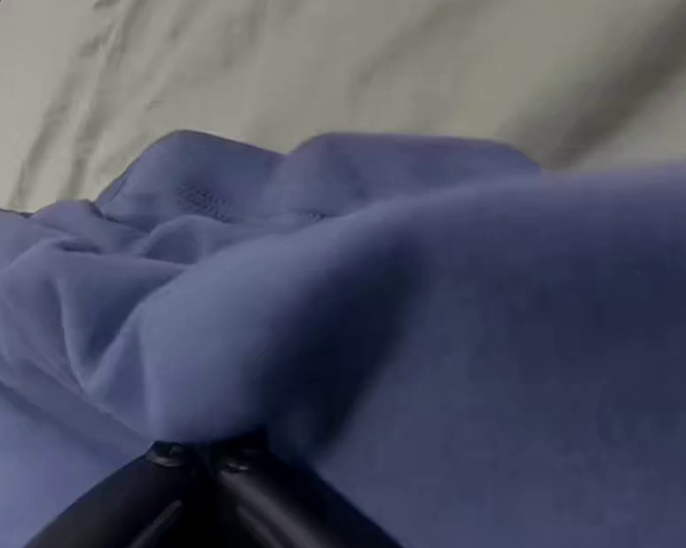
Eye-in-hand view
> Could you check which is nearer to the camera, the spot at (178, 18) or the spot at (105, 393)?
The spot at (105, 393) is the nearer one.
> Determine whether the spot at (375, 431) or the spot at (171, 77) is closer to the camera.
The spot at (375, 431), it seems.
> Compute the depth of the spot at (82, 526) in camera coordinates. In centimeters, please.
Roughly 6.7 cm.
